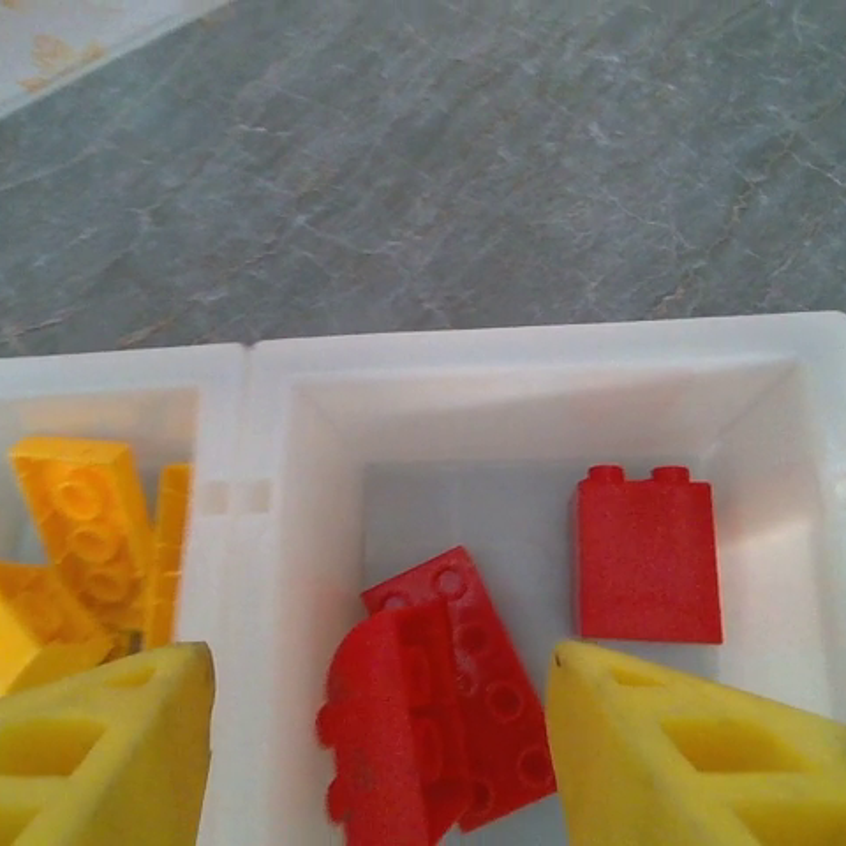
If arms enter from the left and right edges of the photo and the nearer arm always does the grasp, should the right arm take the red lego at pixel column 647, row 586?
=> Yes
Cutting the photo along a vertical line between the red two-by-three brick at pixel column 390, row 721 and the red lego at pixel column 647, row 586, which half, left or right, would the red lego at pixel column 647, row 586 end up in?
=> Right
